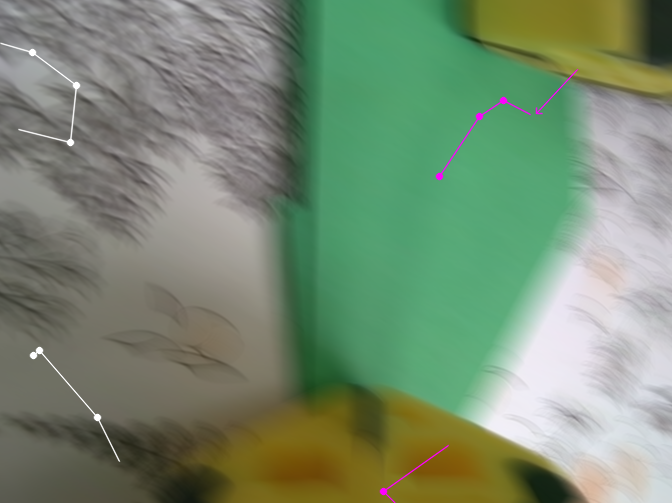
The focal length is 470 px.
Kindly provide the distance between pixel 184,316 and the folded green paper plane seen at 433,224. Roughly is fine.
Somewhere around 54 mm.
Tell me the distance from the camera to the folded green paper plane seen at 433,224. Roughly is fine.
I'd say 101 mm.
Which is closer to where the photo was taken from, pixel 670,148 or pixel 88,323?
Pixel 88,323 is nearer the lens.
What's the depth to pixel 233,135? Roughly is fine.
81 mm or so.
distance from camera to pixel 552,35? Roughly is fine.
That's 87 mm.
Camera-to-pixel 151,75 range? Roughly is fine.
The camera is 74 mm from pixel 151,75.
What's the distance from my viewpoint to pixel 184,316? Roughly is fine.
78 mm or so.
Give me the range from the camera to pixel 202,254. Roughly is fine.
The camera is 80 mm from pixel 202,254.
